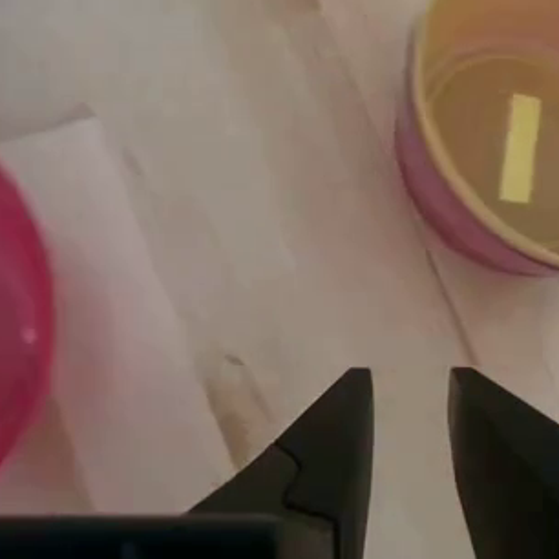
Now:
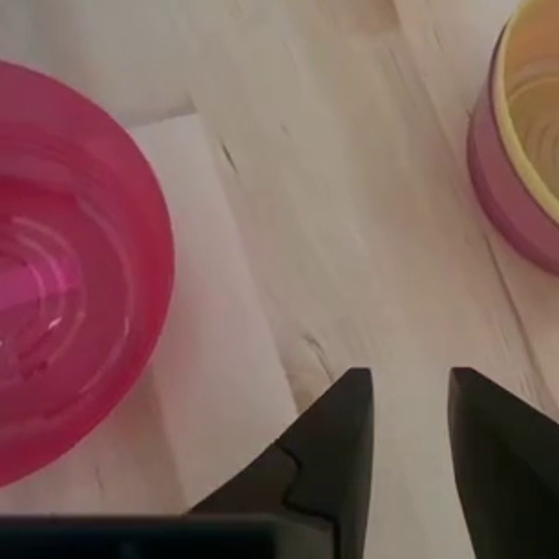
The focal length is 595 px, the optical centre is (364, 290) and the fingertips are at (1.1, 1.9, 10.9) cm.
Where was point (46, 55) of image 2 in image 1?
out of view
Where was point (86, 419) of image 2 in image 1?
out of view
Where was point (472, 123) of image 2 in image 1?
[398, 112]
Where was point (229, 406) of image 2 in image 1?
[149, 435]
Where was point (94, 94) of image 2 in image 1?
out of view
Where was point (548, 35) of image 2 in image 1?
[478, 8]
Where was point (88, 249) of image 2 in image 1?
out of view
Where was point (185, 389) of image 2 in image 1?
[97, 420]
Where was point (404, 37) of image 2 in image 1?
[325, 17]
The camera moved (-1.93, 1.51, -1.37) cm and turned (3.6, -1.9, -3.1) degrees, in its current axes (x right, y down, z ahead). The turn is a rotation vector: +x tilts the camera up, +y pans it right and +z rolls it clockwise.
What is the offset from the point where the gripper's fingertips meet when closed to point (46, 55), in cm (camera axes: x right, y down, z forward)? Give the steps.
Match in image 1: out of view, so can't triangulate
Depth ≈ 21.2 cm
Right of the camera ≈ -11.5 cm
Down from the camera ≈ -8.5 cm
From the fingertips = (right, down, depth) - fingertips = (-11.5, -8.5, 21.2) - (1.1, 1.9, 10.9) = (-12.6, -10.4, 10.3) cm
Between the fingers? no
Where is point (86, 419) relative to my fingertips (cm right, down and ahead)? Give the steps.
Match in image 1: out of view, so can't triangulate
Depth ≈ 17.7 cm
Right of the camera = (x - centre x) * depth / focal length = (86 - 364) * 17.7 / 595 = -8.3 cm
Down from the camera = (y - centre y) * depth / focal length = (419 - 290) * 17.7 / 595 = 3.8 cm
From the fingertips = (right, down, depth) - fingertips = (-8.3, 3.8, 17.7) - (1.1, 1.9, 10.9) = (-9.4, 1.9, 6.8) cm
Between the fingers? no
